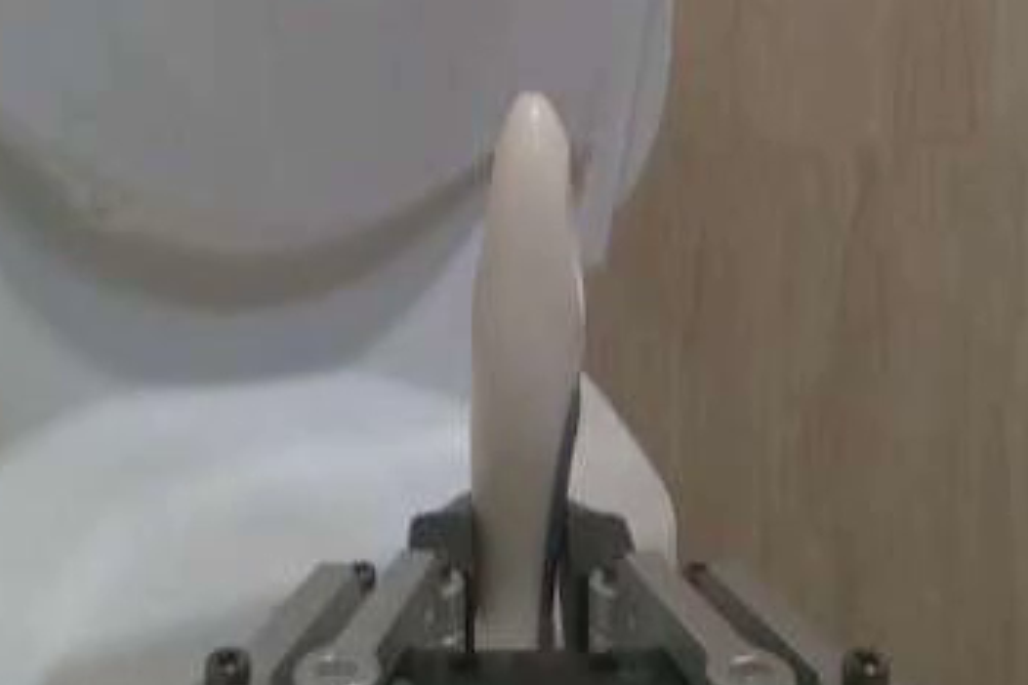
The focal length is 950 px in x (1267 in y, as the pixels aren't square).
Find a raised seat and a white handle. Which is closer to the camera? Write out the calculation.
Raised seat: at (121, 115), depth ≈ 27.4 cm
White handle: at (525, 320), depth ≈ 19.7 cm
Comparison: 19.7 < 27.4
Closer: white handle
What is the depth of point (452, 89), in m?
0.363
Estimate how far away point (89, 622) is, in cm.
25.3
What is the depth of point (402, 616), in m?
0.145
